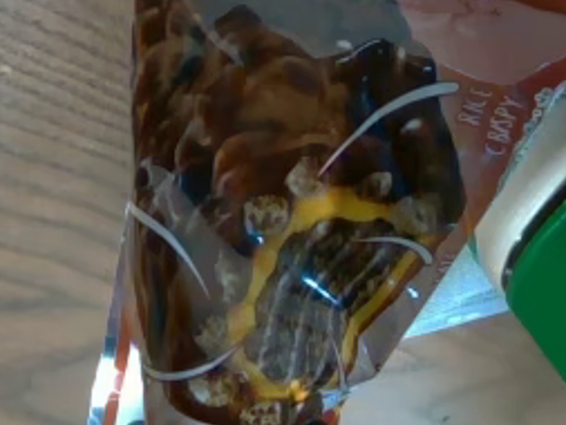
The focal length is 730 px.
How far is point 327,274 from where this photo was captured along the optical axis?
80mm

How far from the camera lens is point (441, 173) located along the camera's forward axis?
3.27 inches

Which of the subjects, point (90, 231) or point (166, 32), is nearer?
point (166, 32)

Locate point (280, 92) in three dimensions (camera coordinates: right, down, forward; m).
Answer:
(0.000, -0.013, 0.078)

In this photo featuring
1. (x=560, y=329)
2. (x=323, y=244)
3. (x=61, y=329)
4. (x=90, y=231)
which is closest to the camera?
(x=323, y=244)

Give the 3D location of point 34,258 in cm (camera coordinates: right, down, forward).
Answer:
(-6.0, 1.1, 17.1)

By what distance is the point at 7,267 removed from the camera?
16.9cm

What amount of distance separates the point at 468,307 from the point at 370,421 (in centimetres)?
14.5

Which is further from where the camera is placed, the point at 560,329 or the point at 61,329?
the point at 61,329

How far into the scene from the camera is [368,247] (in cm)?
8.0

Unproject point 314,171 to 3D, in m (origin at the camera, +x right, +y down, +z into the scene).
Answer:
(0.003, -0.004, 0.078)

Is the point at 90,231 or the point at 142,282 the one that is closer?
the point at 142,282

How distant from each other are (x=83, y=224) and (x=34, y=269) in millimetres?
19

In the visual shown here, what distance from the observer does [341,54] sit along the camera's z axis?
3.14 inches

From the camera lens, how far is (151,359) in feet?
0.262

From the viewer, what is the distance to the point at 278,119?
0.078m

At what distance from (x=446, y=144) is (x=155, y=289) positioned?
36mm

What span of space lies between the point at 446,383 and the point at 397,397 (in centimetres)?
3.1

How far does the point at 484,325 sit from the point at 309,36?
26.3 cm

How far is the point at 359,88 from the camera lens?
0.080 metres

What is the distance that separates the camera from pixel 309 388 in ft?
0.263

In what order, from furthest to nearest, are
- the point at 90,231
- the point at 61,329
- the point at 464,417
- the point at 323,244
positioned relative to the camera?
the point at 464,417 > the point at 61,329 > the point at 90,231 > the point at 323,244

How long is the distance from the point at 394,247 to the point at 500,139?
0.058 feet
